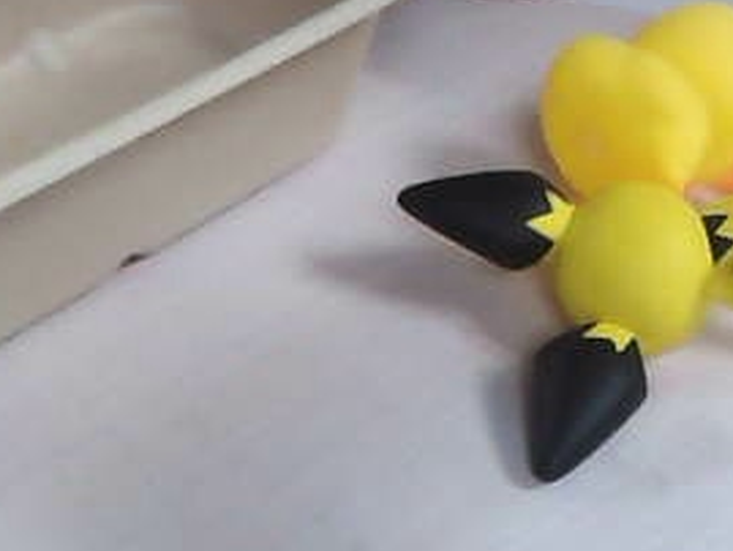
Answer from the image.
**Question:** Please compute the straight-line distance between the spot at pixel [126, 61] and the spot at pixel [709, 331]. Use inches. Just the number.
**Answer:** 6.0

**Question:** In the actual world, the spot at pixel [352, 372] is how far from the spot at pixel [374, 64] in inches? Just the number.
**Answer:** 4.1

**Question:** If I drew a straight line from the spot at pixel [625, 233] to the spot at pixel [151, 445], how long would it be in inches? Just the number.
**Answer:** 3.7

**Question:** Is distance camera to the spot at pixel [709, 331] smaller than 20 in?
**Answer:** yes

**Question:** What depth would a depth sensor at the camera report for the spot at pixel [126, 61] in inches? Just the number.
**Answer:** 12.1

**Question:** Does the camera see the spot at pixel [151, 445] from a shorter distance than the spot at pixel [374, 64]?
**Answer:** yes

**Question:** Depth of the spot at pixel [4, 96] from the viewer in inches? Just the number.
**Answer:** 11.6

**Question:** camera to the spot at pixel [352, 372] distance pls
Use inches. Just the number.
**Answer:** 9.3

